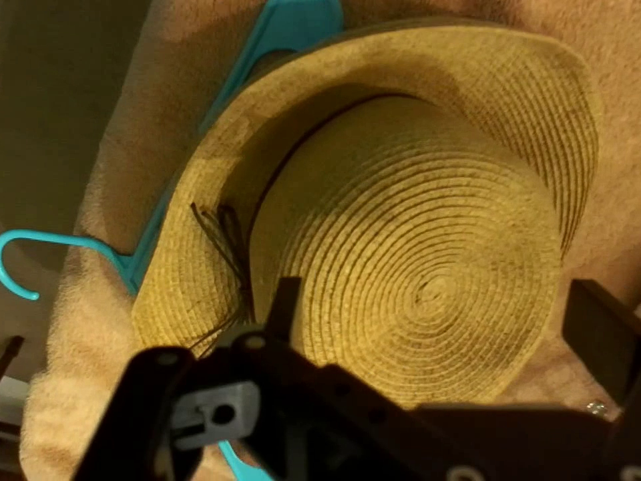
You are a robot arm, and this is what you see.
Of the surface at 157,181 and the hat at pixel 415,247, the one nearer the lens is the hat at pixel 415,247.
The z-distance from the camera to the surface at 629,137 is 33.1 cm.
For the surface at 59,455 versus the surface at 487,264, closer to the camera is the surface at 487,264.
